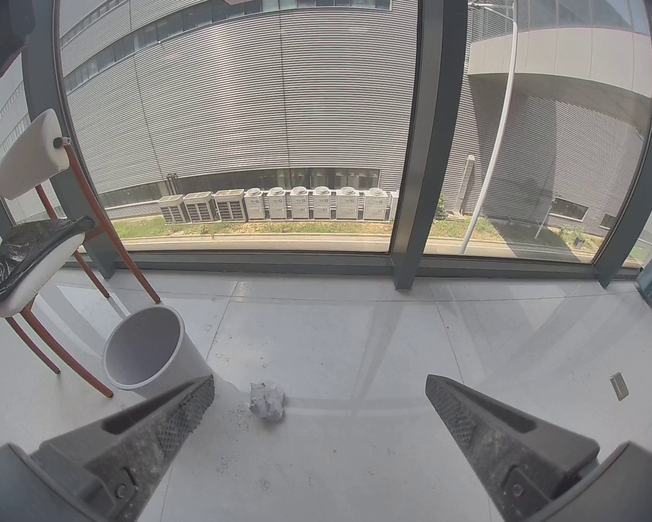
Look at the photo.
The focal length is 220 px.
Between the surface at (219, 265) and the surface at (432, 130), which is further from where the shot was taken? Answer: My answer is the surface at (219, 265).
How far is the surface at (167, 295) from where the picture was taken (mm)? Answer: 561mm, roughly.
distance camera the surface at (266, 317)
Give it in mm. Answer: Maybe 510mm.
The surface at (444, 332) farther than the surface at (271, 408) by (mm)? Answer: Roughly 150mm.
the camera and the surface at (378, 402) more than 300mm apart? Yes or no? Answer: yes
